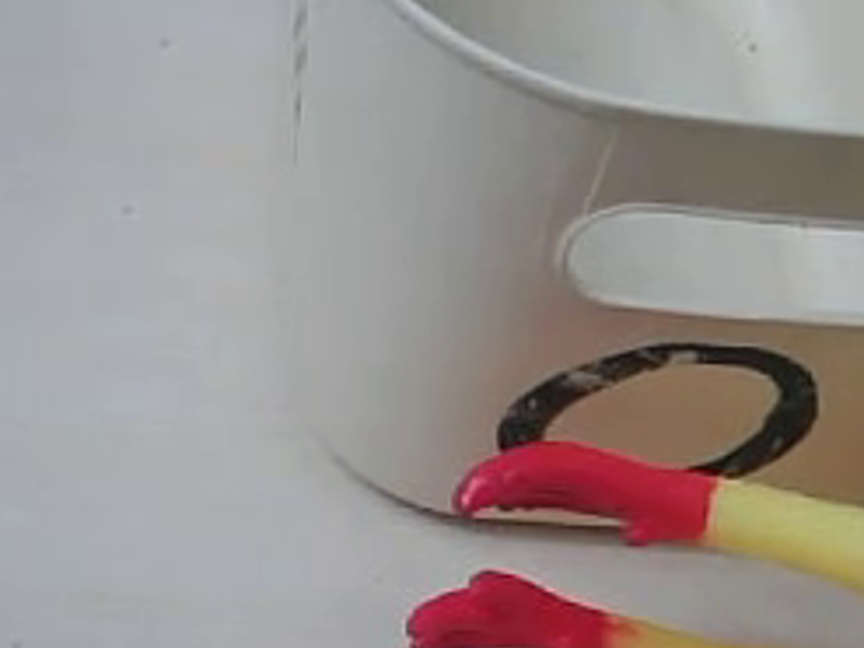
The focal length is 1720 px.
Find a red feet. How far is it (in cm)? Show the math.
Pixel: (659, 506)
Edges: (474, 470), (708, 510)
Apparent size = sqrt((708 - 474)^2 + (510 - 470)^2) = 237 px
Real size ≈ 4.4 cm
Distance from the camera = focal length * real size / apparent size = 1720 * 4.4 / 237 = 31.9 cm
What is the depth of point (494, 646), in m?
0.358
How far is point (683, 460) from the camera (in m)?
0.372
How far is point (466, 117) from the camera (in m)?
0.290
